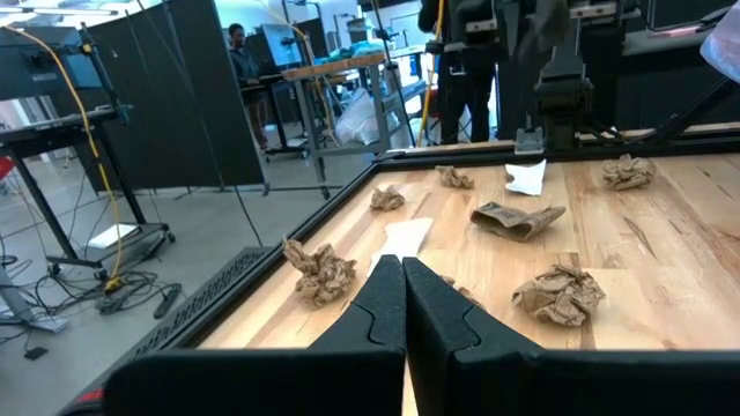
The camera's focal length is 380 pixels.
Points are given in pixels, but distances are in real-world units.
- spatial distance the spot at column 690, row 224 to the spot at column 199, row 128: 3.81 metres
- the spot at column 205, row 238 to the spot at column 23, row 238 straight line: 1.76 metres
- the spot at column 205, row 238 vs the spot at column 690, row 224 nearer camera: The spot at column 690, row 224
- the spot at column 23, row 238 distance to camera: 3.21 metres
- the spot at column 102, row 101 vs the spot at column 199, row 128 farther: The spot at column 199, row 128
